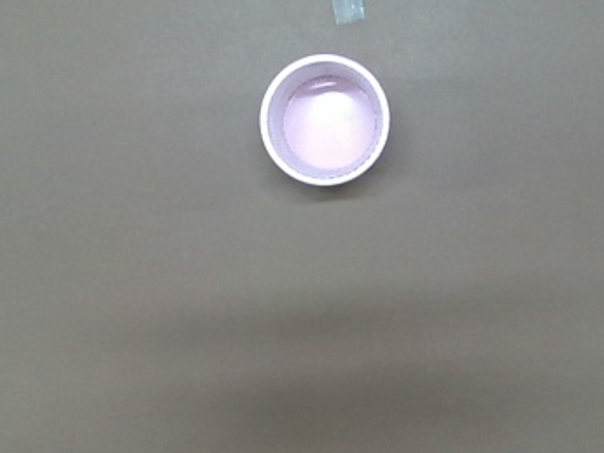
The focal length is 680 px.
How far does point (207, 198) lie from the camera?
22.85 inches

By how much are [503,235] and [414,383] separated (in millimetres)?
149

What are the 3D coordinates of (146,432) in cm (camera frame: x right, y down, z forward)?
(-14.0, 18.6, 60.7)

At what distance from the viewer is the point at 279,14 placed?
561 mm

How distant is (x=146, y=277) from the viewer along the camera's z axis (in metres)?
0.591

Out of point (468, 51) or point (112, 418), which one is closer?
point (468, 51)

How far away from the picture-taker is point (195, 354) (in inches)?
23.48

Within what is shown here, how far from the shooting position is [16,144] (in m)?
0.586

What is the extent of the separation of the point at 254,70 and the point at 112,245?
0.193 meters

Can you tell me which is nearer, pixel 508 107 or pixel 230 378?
pixel 508 107

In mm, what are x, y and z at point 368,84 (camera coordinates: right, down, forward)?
(48, -102, 492)

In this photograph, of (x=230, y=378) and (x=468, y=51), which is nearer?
(x=468, y=51)

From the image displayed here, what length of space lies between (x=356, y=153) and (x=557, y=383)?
0.265 m

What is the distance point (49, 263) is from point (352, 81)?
30.5 cm

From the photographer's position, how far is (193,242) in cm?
58.6

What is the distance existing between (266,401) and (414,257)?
18.1 cm

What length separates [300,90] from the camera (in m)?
0.560

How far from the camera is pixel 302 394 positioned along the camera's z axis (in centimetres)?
59.5

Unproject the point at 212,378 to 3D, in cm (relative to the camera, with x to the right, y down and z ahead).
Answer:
(-7.9, 13.5, 59.8)

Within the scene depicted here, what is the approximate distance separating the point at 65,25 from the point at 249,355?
32.1cm

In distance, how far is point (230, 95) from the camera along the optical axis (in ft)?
1.870
